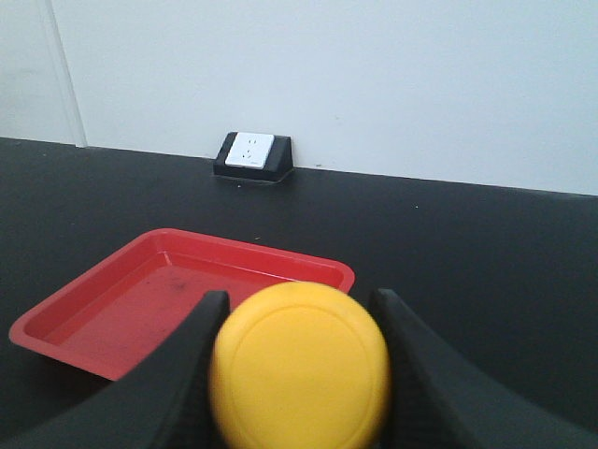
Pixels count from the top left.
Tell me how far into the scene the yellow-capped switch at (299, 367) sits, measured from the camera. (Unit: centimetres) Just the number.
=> 9.3
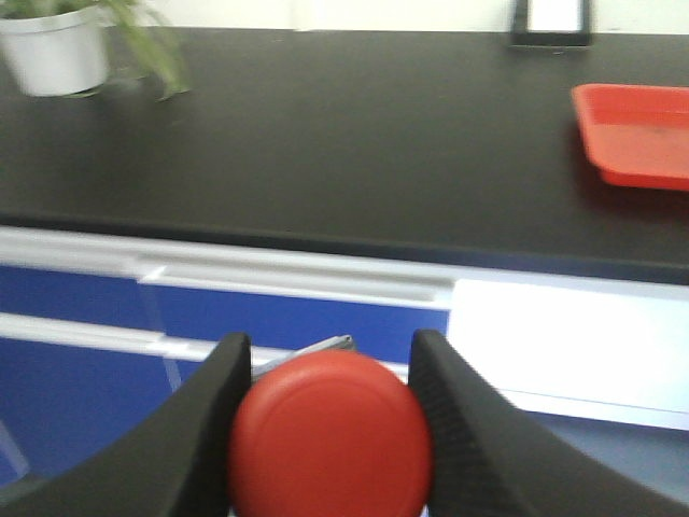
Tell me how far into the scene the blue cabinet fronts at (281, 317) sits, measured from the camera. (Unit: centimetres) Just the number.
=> 67.5
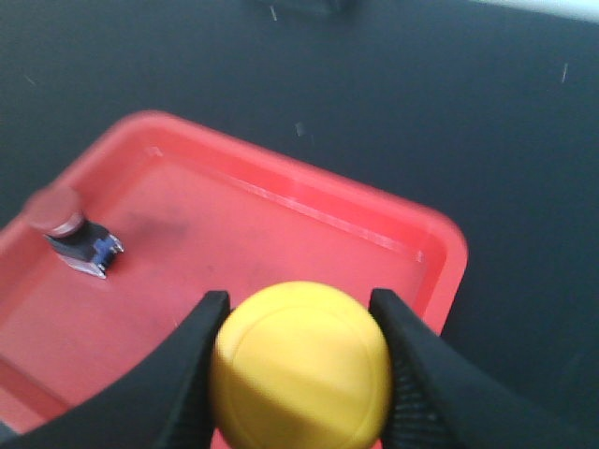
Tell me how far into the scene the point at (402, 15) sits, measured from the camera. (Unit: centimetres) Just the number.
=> 56.8
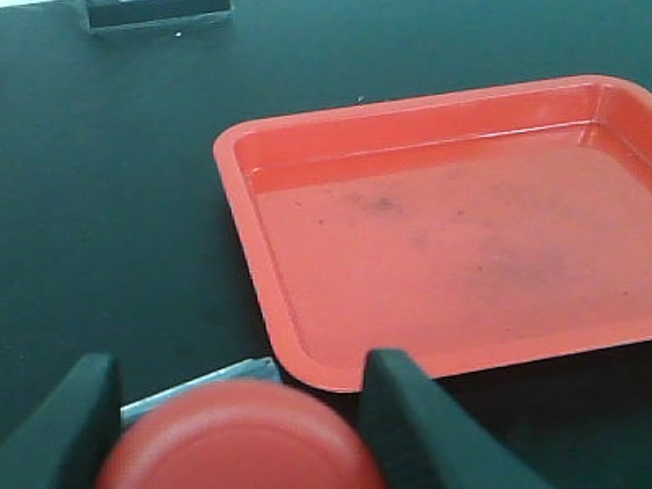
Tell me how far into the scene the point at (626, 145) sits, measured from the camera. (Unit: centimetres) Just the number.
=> 62.4
